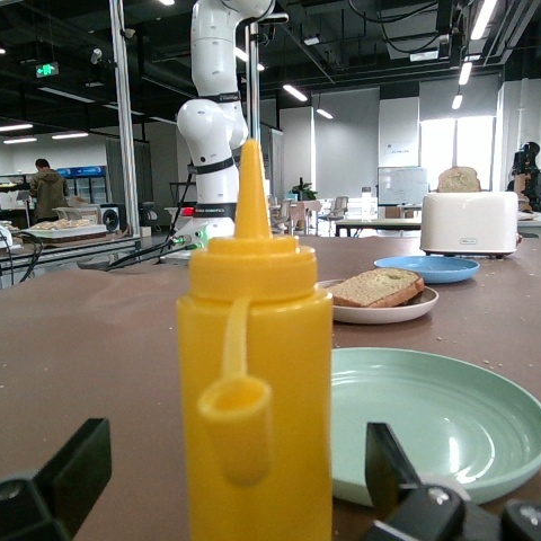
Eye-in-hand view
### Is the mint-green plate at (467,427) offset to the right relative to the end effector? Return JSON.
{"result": true}

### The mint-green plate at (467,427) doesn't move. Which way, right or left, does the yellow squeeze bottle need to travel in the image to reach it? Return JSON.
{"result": "right"}

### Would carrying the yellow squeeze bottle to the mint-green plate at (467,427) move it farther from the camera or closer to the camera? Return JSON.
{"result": "farther"}

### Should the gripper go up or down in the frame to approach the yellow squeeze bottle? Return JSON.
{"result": "up"}

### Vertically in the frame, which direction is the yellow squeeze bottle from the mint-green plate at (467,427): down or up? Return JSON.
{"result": "up"}

